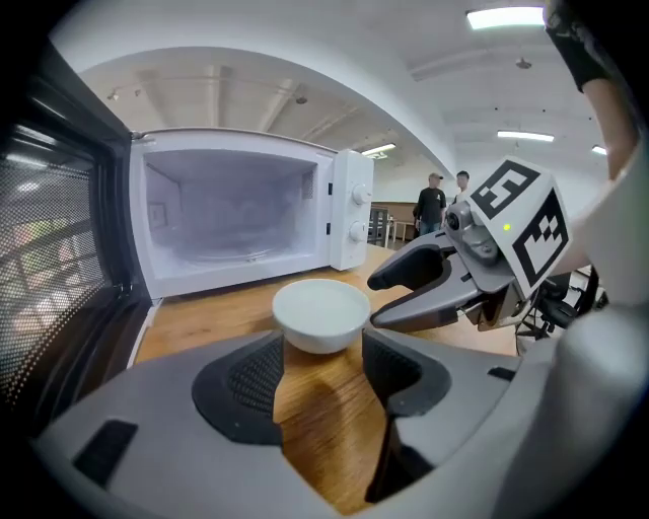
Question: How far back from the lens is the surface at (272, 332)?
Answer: 8.3 centimeters

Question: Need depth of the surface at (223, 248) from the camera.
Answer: 29.2 centimeters

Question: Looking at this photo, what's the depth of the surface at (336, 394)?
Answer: 9.6 centimeters

